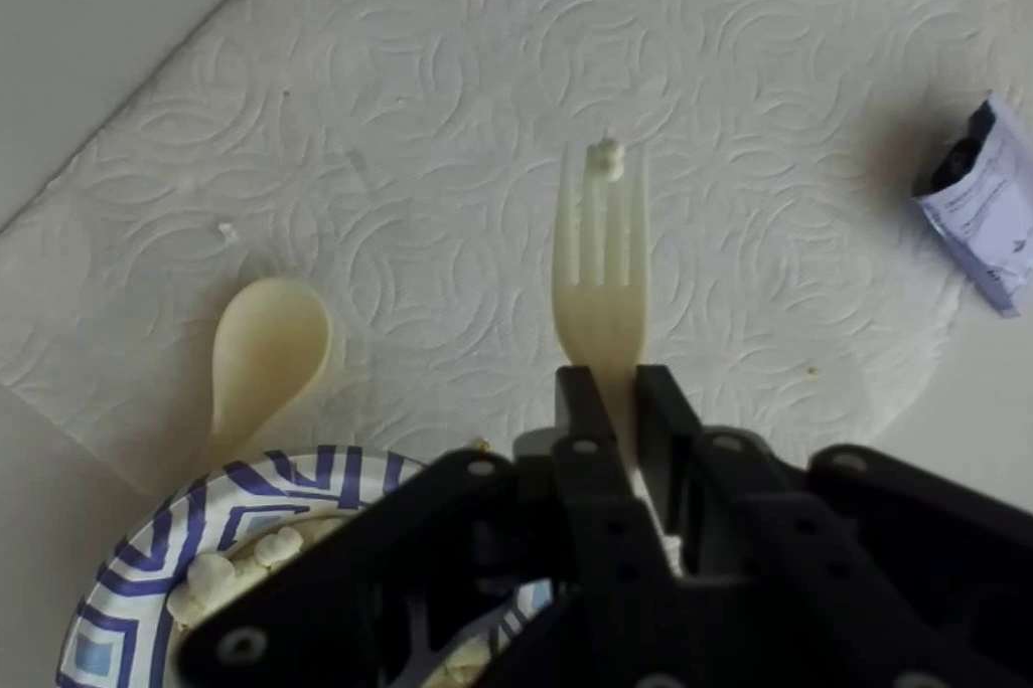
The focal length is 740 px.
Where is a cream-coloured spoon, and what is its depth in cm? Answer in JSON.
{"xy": [271, 344], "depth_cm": 24.5}
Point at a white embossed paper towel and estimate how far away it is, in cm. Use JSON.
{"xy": [329, 153], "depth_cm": 25.5}
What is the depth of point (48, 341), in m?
0.24
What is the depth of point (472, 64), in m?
0.26
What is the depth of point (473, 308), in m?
0.26
